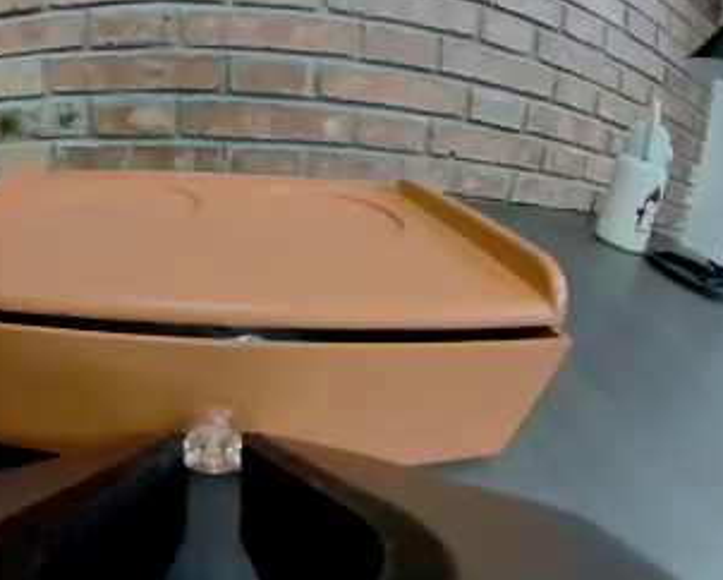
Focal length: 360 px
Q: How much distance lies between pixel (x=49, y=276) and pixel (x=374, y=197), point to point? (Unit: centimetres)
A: 18 cm
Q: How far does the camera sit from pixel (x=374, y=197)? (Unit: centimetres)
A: 22 cm
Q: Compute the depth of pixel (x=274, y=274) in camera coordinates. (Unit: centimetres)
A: 12 cm
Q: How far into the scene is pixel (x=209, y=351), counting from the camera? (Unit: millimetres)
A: 109 mm
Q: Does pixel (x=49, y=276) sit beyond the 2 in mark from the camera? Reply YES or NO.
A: YES
